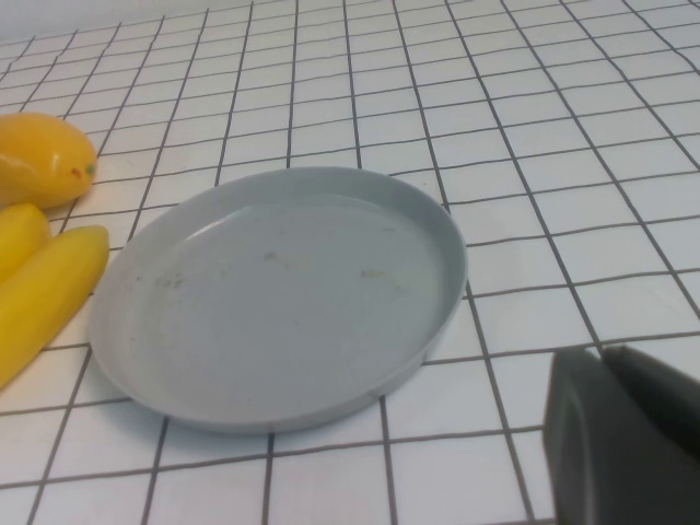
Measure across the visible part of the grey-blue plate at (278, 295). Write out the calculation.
Real size ≈ 18.8 cm
Edge pixels: (93, 300), (461, 300)
Size in the image = 461 - 93 = 368 px
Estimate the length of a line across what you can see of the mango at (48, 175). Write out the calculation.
Real size ≈ 6.2 cm
Edge pixels: (48, 115), (48, 209)
Size in the image = 209 - 115 = 94 px
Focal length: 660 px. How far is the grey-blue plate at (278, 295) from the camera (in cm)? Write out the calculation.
Distance = focal length · real size / size in the image = 660 · 18.8 / 368 = 33.7 cm
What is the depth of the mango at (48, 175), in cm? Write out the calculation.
Distance = focal length · real size / size in the image = 660 · 6.2 / 94 = 43.5 cm
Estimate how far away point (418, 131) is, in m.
0.479
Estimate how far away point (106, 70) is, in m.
0.644
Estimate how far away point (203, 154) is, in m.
0.491
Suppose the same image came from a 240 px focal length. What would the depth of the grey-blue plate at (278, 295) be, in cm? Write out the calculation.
Distance = focal length · real size / size in the image = 240 · 18.8 / 368 = 12.3 cm
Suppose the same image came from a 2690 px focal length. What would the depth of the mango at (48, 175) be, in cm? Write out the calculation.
Distance = focal length · real size / size in the image = 2690 · 6.2 / 94 = 177.4 cm
